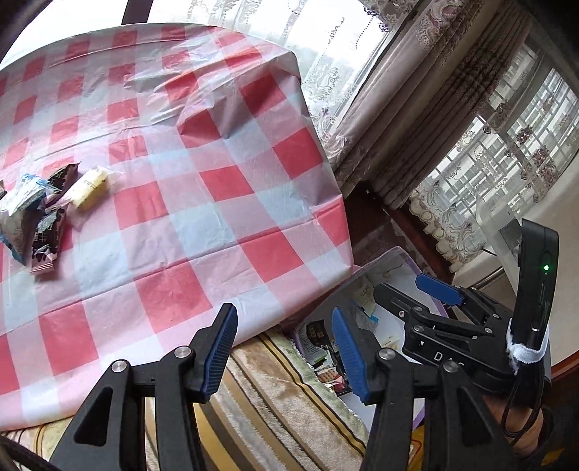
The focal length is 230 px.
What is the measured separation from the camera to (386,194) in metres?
1.589

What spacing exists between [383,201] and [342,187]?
0.566 meters

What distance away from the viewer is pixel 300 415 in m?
0.120

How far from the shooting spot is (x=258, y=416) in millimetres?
110

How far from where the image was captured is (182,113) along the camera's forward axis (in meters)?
0.295

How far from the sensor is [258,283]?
0.703 ft

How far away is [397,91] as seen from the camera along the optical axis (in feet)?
2.544

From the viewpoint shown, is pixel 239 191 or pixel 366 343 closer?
pixel 366 343

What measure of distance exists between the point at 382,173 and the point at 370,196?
264 mm

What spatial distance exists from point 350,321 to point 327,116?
122.5 cm

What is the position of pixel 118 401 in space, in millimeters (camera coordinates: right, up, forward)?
(-53, -50, 40)

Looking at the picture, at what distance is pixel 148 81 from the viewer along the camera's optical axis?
28.5 cm

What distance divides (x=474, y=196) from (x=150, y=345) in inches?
73.07

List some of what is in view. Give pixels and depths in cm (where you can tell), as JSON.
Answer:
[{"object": "box", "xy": [398, 257], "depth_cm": 41.9}, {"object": "yellow bar", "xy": [90, 183]}]

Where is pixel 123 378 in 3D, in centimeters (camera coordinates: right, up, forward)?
(-5.7, -4.8, 5.1)

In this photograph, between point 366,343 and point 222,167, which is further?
point 222,167

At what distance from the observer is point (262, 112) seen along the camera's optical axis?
0.980ft

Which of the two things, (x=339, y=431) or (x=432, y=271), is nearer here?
(x=339, y=431)
